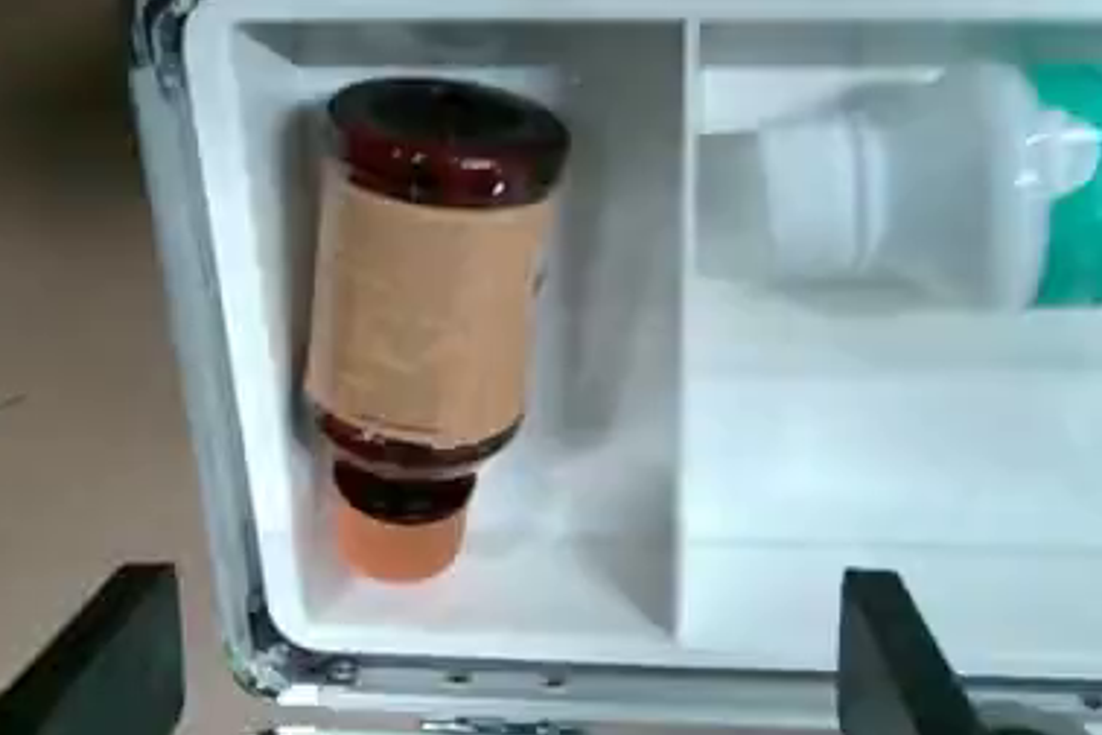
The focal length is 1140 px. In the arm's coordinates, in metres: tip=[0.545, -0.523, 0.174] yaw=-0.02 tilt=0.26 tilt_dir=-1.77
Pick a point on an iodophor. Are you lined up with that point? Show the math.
Iodophor: pixel (430, 296)
Spot straight below the gripper: (565, 294)
Error right in the image ≈ -0.021 m
Error up in the image ≈ 0.020 m
Image right, in the arm's axes = (cos(yaw), sin(yaw)) = (cos(-0.02), sin(-0.02)) = (1.000, -0.020)
Image up, in the arm's axes = (-sin(yaw), cos(yaw)) = (0.020, 1.000)
Move = error right × image right + error up × image up = -0.021 × (1.000, -0.020) + 0.020 × (0.020, 1.000) = (-0.021, 0.020) m
Goal = tip + move = (0.545, -0.523) + (-0.021, 0.020) = (0.524, -0.503) m
Distance to move = √((-0.021)² + 0.020²) = 0.029 m
Lined up (within 0.02 m)? 0.029 ≥ 0.02, so no
